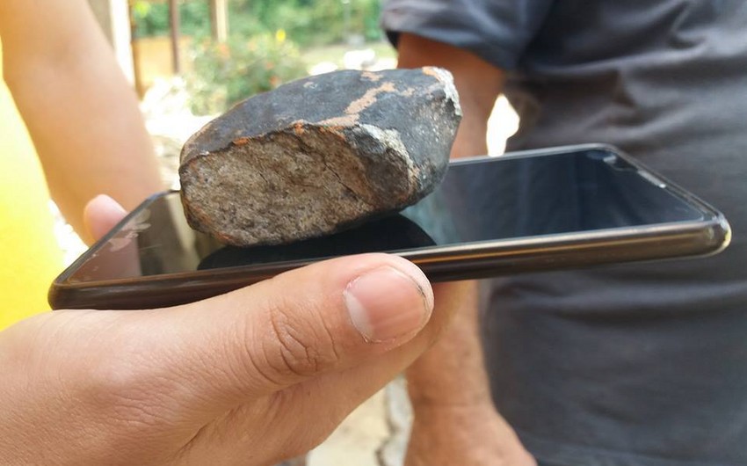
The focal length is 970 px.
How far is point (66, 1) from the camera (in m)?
0.278
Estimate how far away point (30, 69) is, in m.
0.279
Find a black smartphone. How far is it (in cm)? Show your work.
Position in the image: (424, 235)
Edges: (54, 282), (714, 208)
Span in the image = √((714 - 54)² + (282 - 208)²) = 664 px
Real span ≈ 14.4 cm
Depth = focal length · real span / span in the image = 970 · 14.4 / 664 = 21.0 cm
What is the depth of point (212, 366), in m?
0.186
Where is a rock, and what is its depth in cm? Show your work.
Position in the image: (319, 155)
Edges: (182, 200), (459, 110)
Span in the image = √((459 - 182)² + (200 - 110)²) = 291 px
Real span ≈ 6.2 cm
Depth = focal length · real span / span in the image = 970 · 6.2 / 291 = 20.7 cm
